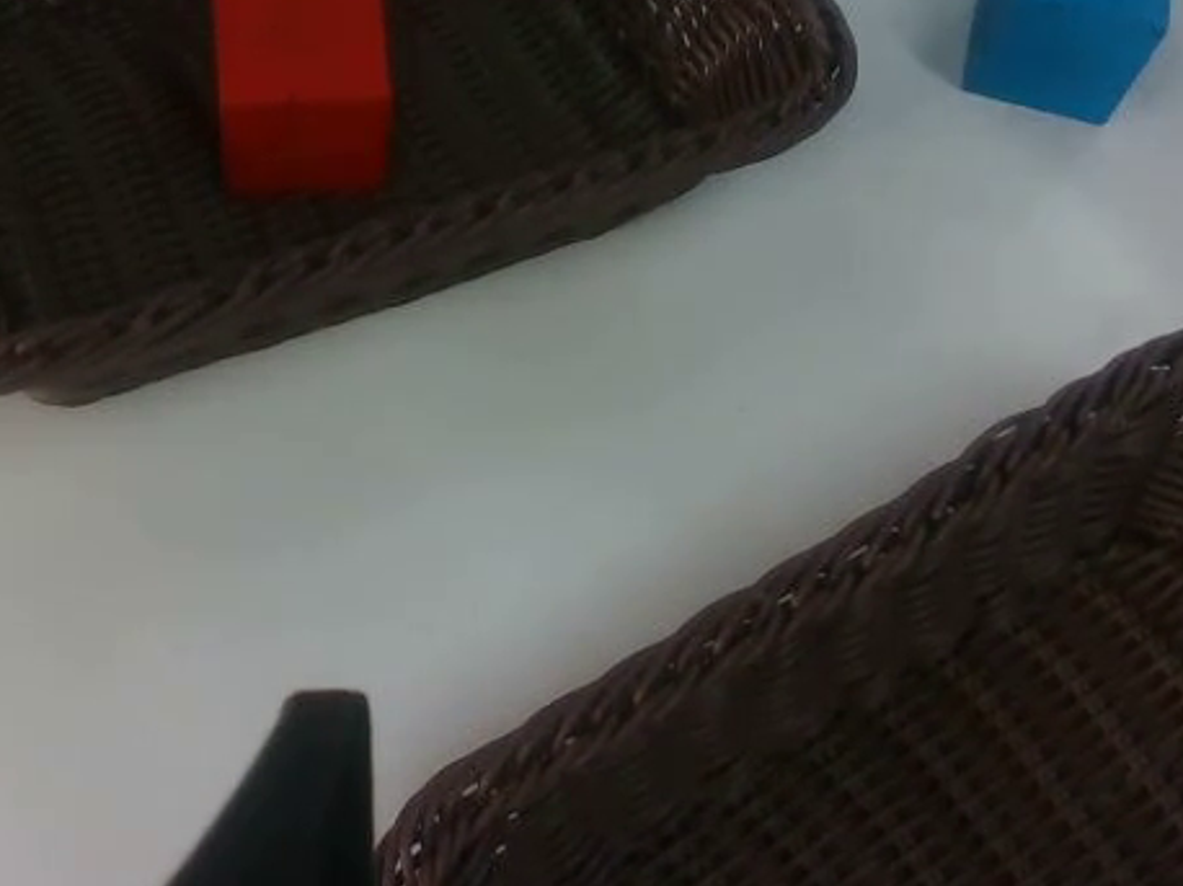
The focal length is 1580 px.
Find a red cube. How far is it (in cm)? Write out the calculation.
Location: (306, 76)
Opposite edges: (216, 81), (391, 74)
Apparent size = √((391 - 216)² + (81 - 74)²) = 175 px
True size ≈ 5.0 cm
Distance from the camera = focal length × true size / apparent size = 1580 × 5.0 / 175 = 45.1 cm
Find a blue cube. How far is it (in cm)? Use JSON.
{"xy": [1070, 3], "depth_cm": 50.3}
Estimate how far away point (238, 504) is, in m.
0.457
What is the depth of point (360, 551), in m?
0.452
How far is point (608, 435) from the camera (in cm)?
47.4
